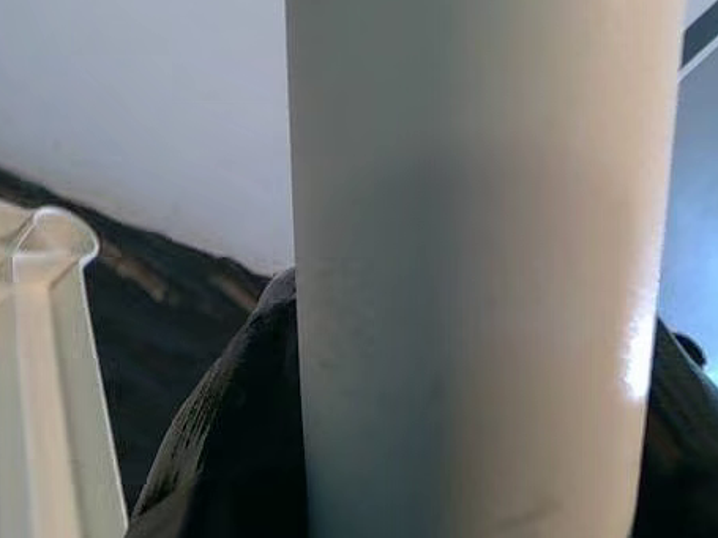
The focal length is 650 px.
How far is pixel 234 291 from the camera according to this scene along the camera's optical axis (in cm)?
70.9

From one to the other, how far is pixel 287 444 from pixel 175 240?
751mm

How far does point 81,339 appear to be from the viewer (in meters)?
0.440

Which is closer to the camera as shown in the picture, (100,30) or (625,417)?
(625,417)

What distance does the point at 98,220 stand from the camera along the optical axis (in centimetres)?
64.0

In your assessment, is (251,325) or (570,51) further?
(251,325)

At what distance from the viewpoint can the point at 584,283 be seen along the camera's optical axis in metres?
0.055

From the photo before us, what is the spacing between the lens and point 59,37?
563 mm

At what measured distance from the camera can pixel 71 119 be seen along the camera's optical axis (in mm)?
618

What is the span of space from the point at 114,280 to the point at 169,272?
0.247 ft

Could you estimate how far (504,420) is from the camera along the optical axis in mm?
55

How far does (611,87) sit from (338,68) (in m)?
0.024

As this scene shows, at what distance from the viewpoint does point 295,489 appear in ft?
0.203

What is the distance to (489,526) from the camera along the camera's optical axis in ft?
0.184

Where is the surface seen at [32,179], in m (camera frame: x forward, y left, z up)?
(0.635, 0.320, 0.089)

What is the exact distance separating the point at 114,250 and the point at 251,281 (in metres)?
0.177

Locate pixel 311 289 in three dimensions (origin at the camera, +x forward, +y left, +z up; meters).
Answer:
(0.061, 0.004, -0.002)

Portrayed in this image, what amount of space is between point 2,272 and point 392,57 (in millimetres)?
449

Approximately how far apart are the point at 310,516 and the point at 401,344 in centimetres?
2.1

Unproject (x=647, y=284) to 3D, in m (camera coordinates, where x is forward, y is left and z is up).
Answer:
(0.059, -0.027, -0.001)

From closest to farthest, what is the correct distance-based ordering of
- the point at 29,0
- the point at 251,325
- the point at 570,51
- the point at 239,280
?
the point at 570,51 → the point at 251,325 → the point at 29,0 → the point at 239,280

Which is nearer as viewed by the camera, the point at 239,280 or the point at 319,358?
the point at 319,358

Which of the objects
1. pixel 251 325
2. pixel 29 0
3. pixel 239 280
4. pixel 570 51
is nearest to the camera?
pixel 570 51
